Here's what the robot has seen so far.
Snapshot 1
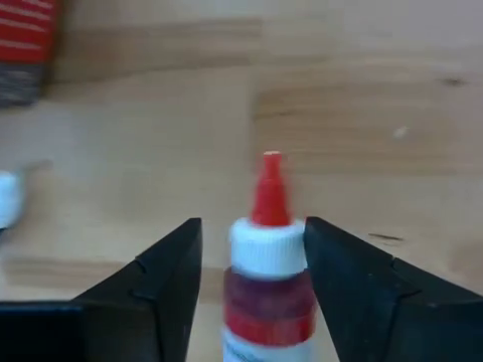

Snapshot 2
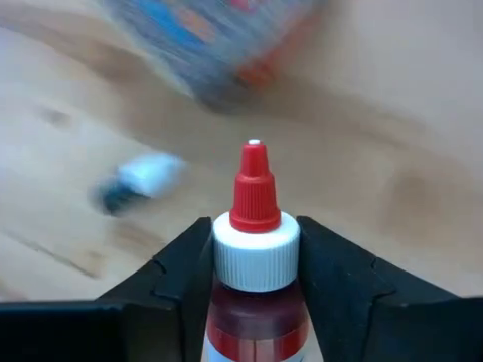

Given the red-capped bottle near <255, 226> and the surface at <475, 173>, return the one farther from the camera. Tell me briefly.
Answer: The more distant is the surface at <475, 173>.
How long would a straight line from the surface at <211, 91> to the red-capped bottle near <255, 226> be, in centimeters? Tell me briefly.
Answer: approx 9.5 cm
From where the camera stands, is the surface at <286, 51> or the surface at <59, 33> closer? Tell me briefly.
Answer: The surface at <286, 51>, it seems.
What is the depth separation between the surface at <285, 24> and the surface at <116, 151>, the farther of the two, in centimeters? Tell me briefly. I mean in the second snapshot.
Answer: Looks like 2.6 cm.
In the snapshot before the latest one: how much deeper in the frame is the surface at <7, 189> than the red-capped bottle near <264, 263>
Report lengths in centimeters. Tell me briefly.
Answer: 2.8 cm more distance.
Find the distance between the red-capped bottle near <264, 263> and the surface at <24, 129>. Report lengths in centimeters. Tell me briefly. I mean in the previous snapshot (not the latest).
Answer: The distance is about 11.6 cm.
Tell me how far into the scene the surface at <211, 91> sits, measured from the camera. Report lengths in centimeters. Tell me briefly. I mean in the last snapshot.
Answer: 16.2 cm from the camera.
